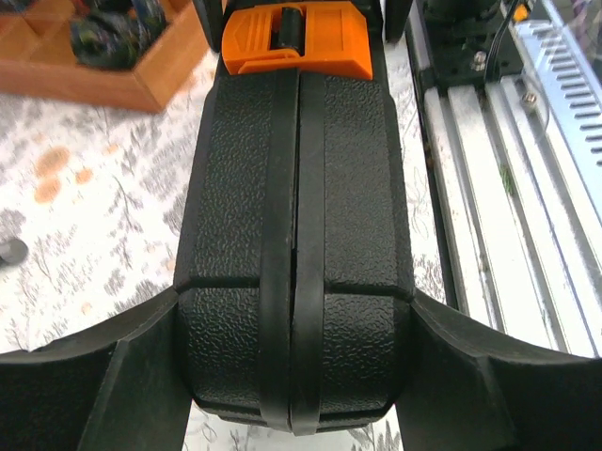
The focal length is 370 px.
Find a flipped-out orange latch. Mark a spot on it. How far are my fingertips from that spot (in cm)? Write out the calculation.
Where the fingertips would meet: pixel (293, 275), depth ≈ 14.9 cm
Flipped-out orange latch: pixel (316, 37), depth ≈ 12.6 cm
Ahead = object depth - fingertip depth = 12.6 - 14.9 = -2.3 cm
Right of the fingertips ≈ 0.8 cm
Down from the fingertips ≈ -8.6 cm
Straight-line distance = √(ahead² + right² + down²) = √((-2.3)² + 0.8² + (-8.6)²) = 8.9 cm
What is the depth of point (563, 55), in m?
0.306
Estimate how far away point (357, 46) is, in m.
0.125
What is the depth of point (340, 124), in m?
0.111
